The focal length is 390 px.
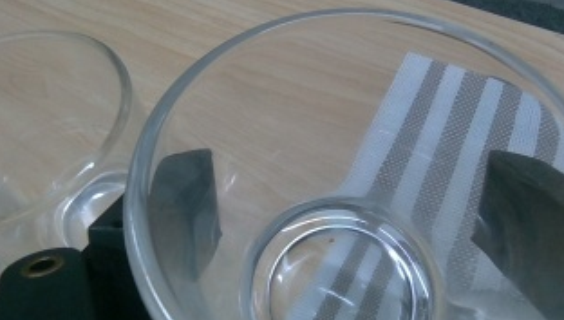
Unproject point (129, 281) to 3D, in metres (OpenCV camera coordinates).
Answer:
(-0.026, 0.021, 0.071)

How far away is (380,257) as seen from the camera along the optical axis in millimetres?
166

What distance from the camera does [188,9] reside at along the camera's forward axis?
26.9cm

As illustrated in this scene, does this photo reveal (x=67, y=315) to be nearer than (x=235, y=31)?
Yes

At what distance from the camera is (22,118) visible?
6.24 inches

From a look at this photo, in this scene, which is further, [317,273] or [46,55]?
[317,273]

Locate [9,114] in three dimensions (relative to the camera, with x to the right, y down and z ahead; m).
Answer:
(-0.101, -0.017, 0.154)

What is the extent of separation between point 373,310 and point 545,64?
0.183 meters

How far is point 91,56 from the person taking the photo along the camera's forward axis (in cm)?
13.7

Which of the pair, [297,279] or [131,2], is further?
[131,2]

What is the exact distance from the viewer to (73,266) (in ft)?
0.210

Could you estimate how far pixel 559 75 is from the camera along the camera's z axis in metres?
0.218

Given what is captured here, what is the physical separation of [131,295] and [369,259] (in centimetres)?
11.6

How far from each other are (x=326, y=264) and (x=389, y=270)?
27mm

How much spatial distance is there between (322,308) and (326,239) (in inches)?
1.12

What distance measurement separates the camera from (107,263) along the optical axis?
7.1 cm

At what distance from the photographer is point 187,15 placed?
266 millimetres
